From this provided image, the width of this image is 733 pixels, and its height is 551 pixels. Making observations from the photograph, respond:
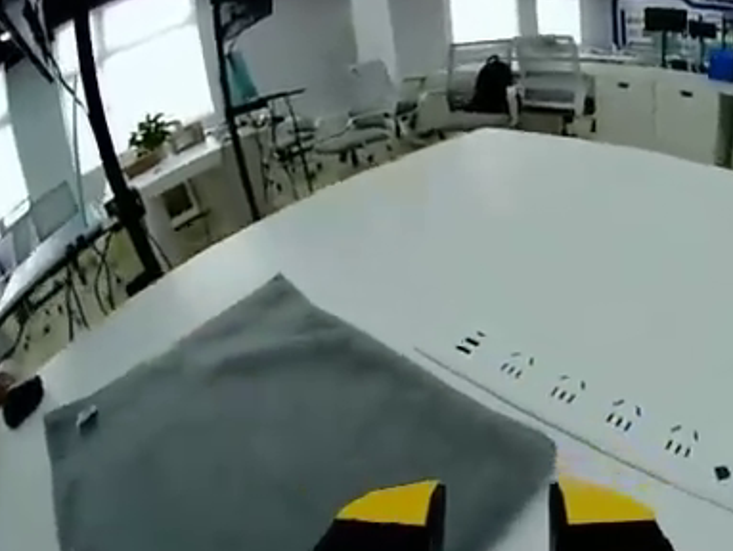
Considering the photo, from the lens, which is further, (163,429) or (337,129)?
(337,129)

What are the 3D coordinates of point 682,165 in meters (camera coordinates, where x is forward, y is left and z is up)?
(0.510, -0.510, 0.202)

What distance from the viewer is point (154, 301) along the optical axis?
53.3cm

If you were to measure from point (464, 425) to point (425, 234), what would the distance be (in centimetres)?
27.8

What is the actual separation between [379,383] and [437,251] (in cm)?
19.1

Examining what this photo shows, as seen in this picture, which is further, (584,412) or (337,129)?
(337,129)

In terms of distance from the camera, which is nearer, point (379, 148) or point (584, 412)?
point (584, 412)

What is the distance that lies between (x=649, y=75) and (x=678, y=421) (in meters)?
2.410

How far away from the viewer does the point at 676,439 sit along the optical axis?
0.170 metres

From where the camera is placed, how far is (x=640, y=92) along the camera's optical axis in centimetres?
175.8

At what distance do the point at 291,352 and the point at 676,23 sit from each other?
5.631 meters

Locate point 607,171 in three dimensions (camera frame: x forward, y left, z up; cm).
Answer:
(53.6, -36.3, 17.2)

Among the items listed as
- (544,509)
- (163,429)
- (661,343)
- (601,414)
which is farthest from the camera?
(163,429)

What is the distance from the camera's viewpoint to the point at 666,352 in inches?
8.85

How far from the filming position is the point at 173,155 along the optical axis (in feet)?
8.375

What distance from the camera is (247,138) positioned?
2.020m

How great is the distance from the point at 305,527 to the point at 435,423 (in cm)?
10.6

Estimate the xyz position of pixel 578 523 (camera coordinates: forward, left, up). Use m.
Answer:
(0.070, -0.045, -0.057)

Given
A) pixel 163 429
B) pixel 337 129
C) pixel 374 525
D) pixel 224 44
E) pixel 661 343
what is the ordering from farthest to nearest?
pixel 337 129
pixel 224 44
pixel 163 429
pixel 661 343
pixel 374 525

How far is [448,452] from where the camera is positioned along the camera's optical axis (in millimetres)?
220

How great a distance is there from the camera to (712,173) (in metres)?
0.464

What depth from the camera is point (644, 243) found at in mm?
346

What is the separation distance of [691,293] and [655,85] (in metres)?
2.186
